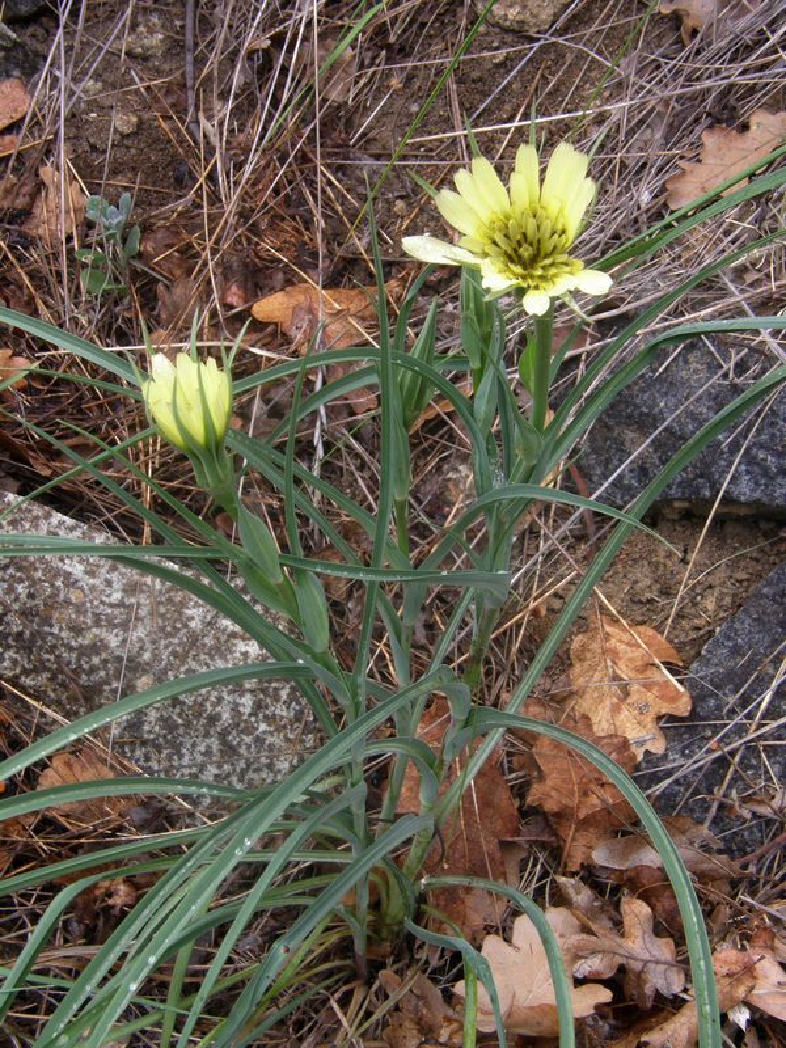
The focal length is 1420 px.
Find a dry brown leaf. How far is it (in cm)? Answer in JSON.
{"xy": [467, 833], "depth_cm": 49.6}
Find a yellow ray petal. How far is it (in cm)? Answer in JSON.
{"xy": [563, 177], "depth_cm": 38.3}
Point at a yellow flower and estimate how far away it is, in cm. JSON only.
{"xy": [520, 228], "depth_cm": 38.7}
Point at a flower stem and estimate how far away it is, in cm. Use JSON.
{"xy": [542, 368], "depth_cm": 36.9}
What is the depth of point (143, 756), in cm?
51.7
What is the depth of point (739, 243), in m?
0.57
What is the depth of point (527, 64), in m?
0.61
